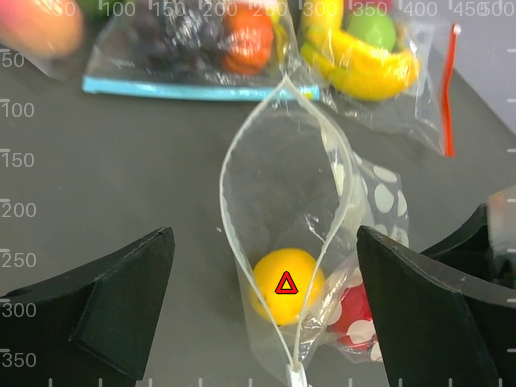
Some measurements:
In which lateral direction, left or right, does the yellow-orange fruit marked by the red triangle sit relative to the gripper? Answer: right
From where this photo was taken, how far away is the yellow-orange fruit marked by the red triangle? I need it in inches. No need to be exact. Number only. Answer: 11
